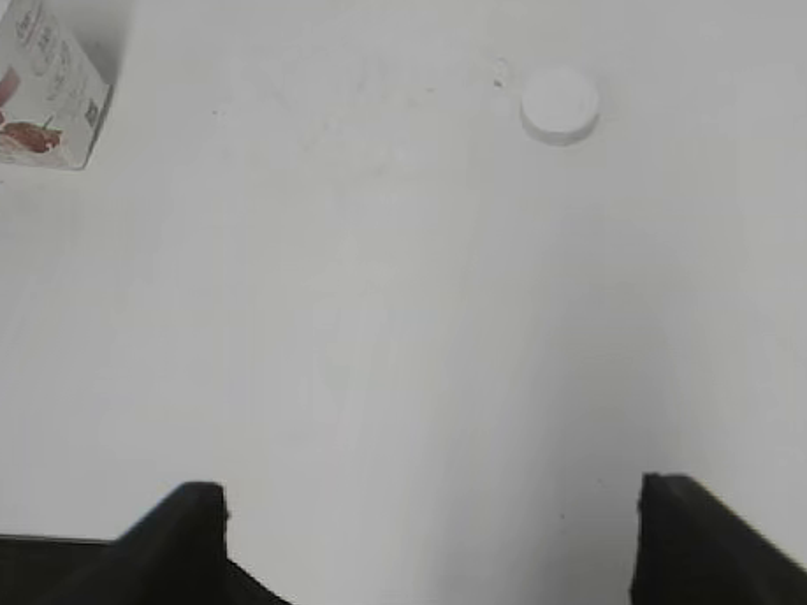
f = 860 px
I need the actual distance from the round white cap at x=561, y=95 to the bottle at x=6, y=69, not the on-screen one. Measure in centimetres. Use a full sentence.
The actual distance between the round white cap at x=561, y=95 and the bottle at x=6, y=69 is close to 26.3 cm.

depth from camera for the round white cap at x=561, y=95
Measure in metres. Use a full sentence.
The z-distance from the camera to the round white cap at x=561, y=95 is 0.447 m.

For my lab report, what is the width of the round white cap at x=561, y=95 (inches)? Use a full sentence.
Edge to edge, the round white cap at x=561, y=95 spans 1.5 in.

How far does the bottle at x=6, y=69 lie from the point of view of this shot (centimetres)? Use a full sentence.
The camera is separated from the bottle at x=6, y=69 by 38.8 cm.

